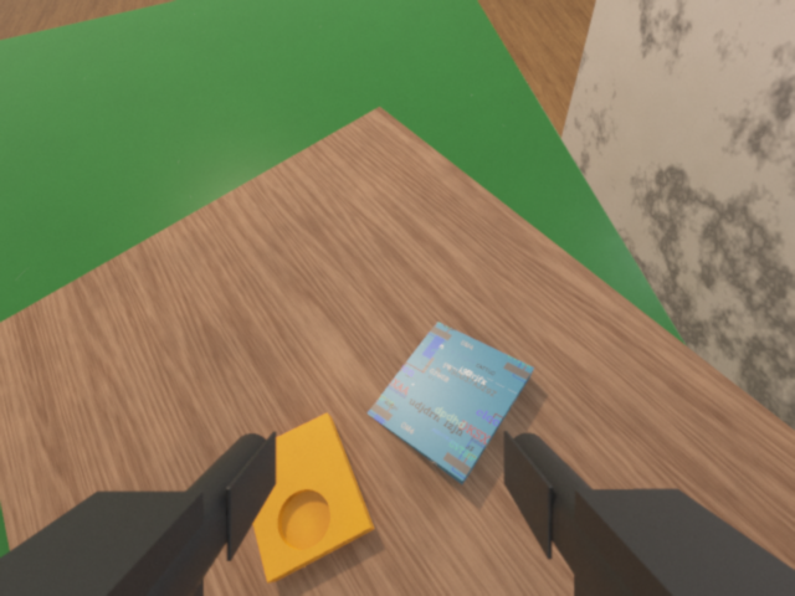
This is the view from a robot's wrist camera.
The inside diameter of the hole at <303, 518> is 3 cm.
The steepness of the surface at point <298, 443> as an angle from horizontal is 0 degrees.
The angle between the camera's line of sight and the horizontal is 59 degrees.
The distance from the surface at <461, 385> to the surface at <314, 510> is 11 cm.
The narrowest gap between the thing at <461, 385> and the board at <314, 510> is 2 cm.
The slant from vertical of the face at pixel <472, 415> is 78 degrees.
